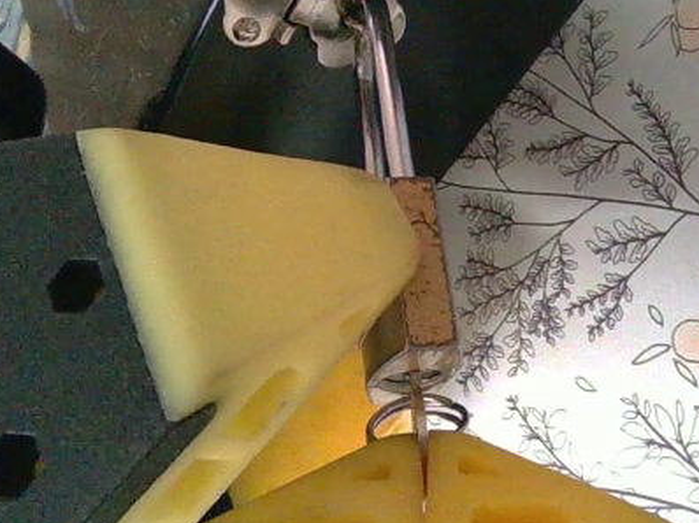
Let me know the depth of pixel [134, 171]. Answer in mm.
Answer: 74 millimeters
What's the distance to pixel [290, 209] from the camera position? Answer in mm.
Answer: 82 millimeters
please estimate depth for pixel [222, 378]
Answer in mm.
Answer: 67 millimeters
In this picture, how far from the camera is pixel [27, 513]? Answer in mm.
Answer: 65 millimeters
